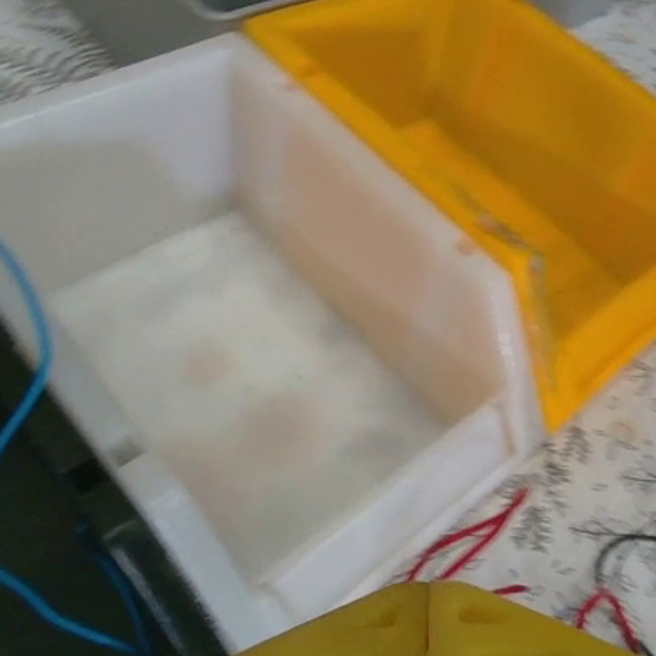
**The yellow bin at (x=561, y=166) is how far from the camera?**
315 millimeters from the camera.

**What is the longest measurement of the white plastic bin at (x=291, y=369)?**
Estimated 181 millimeters.

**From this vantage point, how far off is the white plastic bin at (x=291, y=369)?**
The camera is 266 millimeters from the white plastic bin at (x=291, y=369).

